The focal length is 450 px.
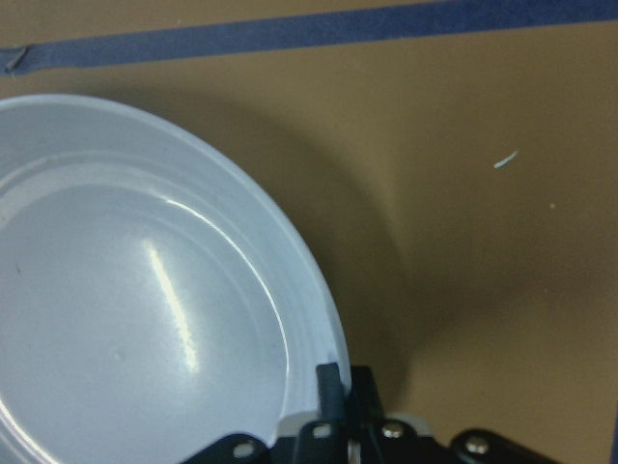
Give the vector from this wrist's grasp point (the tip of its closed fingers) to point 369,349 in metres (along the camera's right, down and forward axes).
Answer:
(0.010, -0.013, 0.009)

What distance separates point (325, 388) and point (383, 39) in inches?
4.38

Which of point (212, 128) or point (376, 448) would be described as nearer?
point (376, 448)

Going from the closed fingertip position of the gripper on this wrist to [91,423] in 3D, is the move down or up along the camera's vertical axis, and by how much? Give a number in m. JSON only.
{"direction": "down", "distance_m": 0.027}

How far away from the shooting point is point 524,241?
151 millimetres

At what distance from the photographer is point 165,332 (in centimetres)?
18.1

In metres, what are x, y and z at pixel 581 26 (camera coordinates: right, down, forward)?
(0.081, -0.061, 0.133)

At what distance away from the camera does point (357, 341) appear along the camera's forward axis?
16.9cm

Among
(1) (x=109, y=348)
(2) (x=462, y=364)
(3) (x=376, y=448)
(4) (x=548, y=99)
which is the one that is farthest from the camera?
(1) (x=109, y=348)

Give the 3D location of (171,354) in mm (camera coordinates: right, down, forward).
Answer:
(-57, 50, 184)

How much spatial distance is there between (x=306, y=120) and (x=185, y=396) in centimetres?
12.3

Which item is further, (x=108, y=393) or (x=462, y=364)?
(x=108, y=393)

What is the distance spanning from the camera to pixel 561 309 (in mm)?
155

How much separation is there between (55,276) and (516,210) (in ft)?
0.584

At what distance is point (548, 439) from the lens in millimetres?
167

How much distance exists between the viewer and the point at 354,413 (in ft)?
0.427

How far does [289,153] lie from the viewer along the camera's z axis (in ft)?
0.513

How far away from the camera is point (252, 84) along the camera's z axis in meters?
0.153

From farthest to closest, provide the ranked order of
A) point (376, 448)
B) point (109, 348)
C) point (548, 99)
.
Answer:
point (109, 348), point (548, 99), point (376, 448)

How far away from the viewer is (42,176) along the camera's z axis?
17.1cm

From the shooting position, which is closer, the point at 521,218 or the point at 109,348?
the point at 521,218

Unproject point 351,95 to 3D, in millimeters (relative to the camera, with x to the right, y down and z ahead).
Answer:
(14, -45, 149)

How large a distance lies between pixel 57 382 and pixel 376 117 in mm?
175

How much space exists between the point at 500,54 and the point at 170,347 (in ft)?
0.527

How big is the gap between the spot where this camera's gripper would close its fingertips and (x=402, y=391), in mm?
26

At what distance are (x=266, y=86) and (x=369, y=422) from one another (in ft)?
0.359

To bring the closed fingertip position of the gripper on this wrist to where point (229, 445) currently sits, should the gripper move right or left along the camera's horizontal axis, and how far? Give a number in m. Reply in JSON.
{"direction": "left", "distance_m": 0.031}
